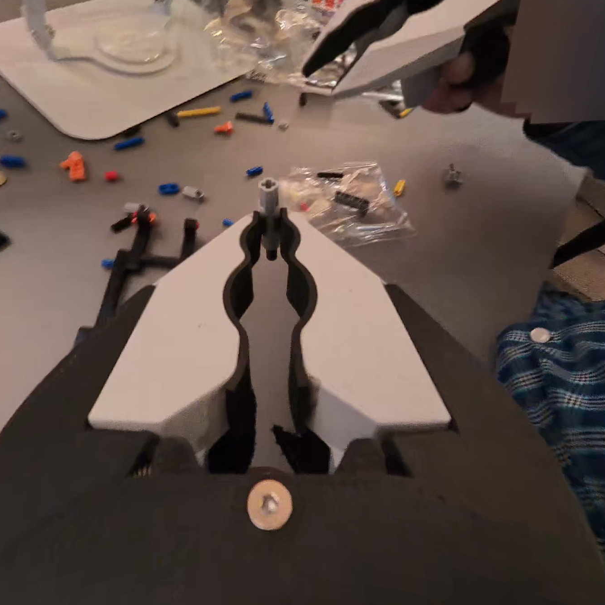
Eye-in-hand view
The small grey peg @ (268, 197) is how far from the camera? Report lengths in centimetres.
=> Roughly 12.4 centimetres.
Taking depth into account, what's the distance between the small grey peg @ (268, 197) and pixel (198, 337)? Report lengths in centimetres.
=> 6.4 centimetres
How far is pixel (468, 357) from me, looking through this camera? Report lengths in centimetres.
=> 8.1 centimetres.
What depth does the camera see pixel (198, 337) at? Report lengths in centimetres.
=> Close to 8.0 centimetres.
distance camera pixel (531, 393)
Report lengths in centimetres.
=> About 25.0 centimetres from the camera.
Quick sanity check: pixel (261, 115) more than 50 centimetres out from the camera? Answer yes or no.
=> No.
